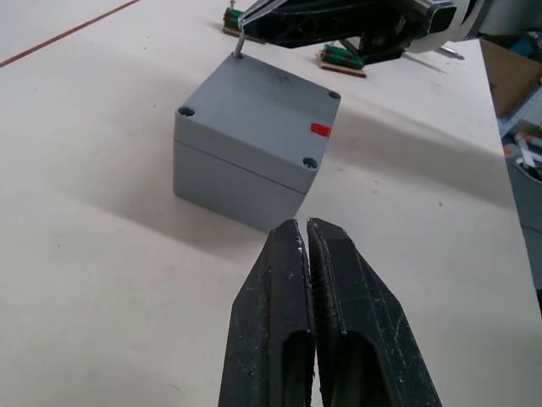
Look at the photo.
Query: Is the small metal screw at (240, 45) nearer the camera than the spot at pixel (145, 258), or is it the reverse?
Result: spot at pixel (145, 258)
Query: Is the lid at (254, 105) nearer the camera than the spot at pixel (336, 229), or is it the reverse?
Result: spot at pixel (336, 229)
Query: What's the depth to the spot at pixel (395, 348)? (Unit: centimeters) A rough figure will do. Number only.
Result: 6
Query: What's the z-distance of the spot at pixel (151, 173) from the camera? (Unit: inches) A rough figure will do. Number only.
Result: 8
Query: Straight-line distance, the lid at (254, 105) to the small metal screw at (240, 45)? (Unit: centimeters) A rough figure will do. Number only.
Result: 5
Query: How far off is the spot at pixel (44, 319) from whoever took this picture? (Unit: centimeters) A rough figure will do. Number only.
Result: 13
